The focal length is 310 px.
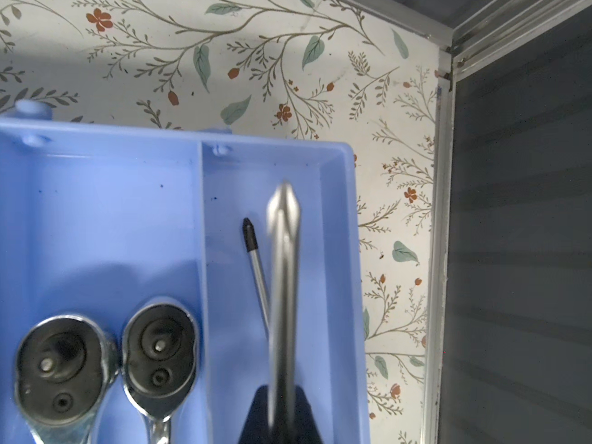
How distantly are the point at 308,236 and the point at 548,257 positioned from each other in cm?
26.1

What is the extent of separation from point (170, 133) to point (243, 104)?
157 millimetres

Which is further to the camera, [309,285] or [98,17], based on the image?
[98,17]

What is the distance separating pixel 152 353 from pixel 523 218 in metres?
0.340

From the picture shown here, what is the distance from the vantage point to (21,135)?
0.286ft

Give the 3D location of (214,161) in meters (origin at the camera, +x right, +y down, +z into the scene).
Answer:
(-0.032, -0.022, 0.119)

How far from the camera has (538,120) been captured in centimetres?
30.7

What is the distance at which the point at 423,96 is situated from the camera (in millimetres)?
319

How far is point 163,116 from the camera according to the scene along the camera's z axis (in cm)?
22.0

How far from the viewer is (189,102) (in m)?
0.228

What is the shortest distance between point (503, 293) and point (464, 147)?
16.4 centimetres

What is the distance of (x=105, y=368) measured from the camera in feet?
0.296

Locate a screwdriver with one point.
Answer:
(284, 271)

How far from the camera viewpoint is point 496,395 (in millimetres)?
305

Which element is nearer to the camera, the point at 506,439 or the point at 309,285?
the point at 309,285

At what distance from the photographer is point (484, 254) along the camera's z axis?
0.338 meters

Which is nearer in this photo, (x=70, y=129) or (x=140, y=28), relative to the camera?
(x=70, y=129)

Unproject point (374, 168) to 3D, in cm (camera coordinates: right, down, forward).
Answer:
(7.1, -4.6, 29.0)
